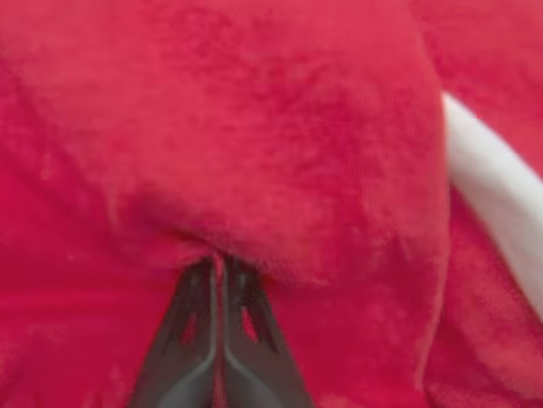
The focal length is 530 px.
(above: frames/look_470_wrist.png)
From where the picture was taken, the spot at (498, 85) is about 11.1 cm away.
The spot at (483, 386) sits 11.6 cm from the camera.
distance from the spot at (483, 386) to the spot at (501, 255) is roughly 3.0 cm
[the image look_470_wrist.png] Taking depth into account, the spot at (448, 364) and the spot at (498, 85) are 5.8 cm apart.
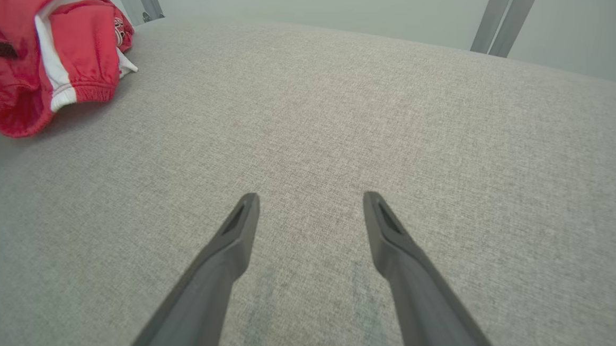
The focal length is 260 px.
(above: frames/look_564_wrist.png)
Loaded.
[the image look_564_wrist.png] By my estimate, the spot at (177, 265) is 15.1 cm from the camera.
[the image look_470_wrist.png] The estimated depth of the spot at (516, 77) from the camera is 11.2 cm.
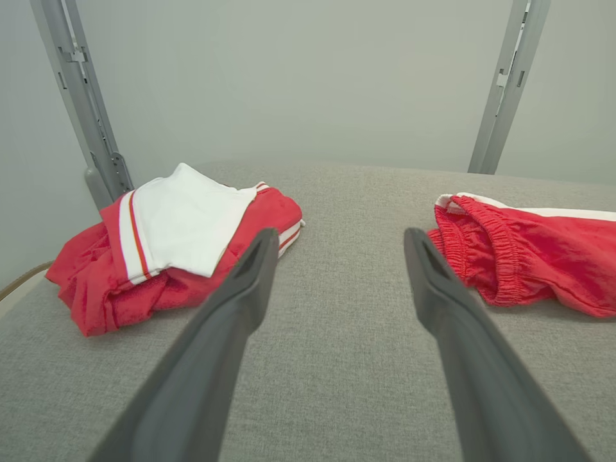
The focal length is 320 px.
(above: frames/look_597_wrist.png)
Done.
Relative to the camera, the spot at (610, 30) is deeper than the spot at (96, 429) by 37.3 cm.
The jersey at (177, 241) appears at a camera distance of 26.2 cm.
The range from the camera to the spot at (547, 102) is 67.7 cm.
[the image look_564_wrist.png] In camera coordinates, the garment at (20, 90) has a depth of 22.6 cm.
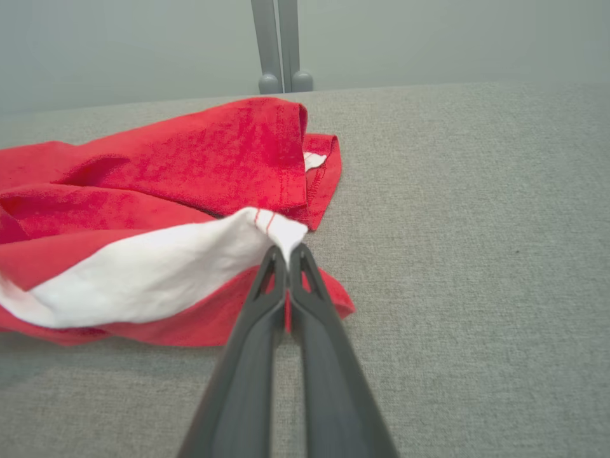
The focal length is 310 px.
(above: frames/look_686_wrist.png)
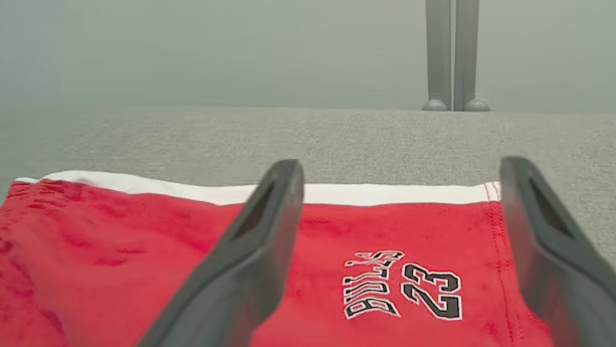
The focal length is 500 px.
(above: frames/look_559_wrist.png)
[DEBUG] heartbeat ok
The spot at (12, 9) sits 90.4 cm from the camera.
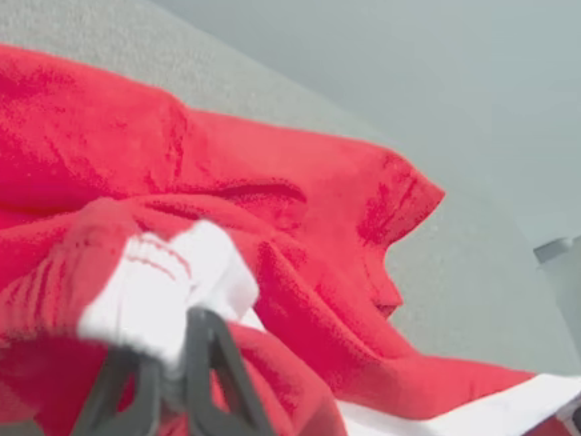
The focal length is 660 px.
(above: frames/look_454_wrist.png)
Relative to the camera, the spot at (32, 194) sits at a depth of 20.4 cm.
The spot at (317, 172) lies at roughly 30.5 cm from the camera.
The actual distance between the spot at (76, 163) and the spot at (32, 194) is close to 1.8 cm.
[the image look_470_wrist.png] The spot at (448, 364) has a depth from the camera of 11.3 cm.
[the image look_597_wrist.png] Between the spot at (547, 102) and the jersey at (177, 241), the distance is 84.7 cm.
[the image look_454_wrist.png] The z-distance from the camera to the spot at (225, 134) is 27.1 cm.
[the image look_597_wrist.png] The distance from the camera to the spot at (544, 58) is 63.1 cm.
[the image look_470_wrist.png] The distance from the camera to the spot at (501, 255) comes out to 10.8 cm.
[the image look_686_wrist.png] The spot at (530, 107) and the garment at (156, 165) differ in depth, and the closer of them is the garment at (156, 165).
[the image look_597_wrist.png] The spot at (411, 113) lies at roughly 73.9 cm from the camera.
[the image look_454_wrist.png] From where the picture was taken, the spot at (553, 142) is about 109.0 cm away.
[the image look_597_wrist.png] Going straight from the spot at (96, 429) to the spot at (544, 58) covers 93.6 cm.
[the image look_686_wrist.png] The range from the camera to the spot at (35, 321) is 12.1 cm.
